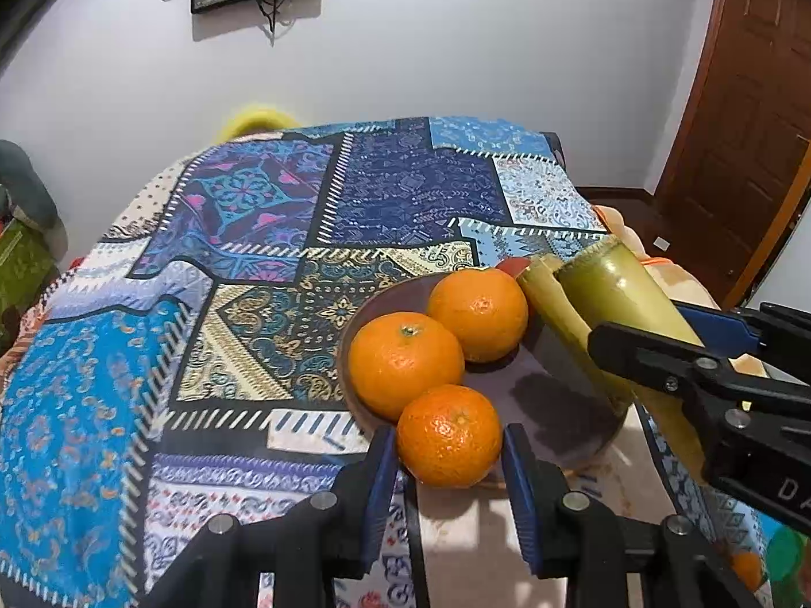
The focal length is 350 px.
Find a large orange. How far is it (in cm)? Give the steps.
Pixel: (401, 353)
Opposite edges: (354, 387), (448, 331)
Apparent span = sqrt((448 - 354)^2 + (387 - 331)^2) = 109 px
True span ≈ 5.8 cm
Distance from the camera = focal length * true span / apparent span = 350 * 5.8 / 109 = 18.6 cm
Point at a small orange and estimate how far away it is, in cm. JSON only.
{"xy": [449, 431], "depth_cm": 10.3}
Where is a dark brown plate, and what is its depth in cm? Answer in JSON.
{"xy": [535, 387], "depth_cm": 22.9}
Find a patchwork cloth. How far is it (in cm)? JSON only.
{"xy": [174, 392], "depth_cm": 18.5}
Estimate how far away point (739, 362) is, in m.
0.273
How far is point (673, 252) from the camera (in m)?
1.531
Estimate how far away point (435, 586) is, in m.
0.144
